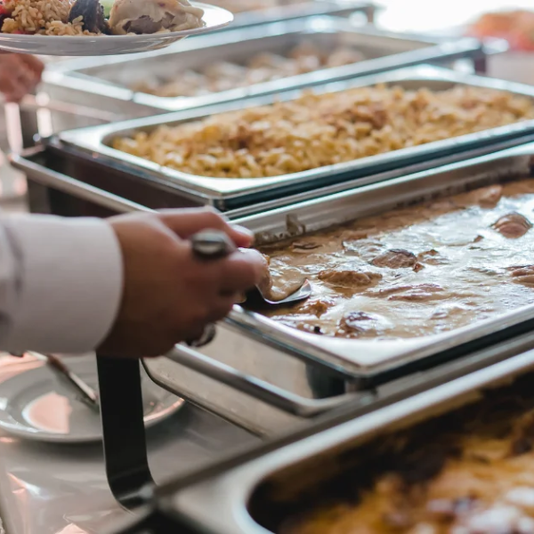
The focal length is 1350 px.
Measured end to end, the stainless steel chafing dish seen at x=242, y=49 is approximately 58 cm.
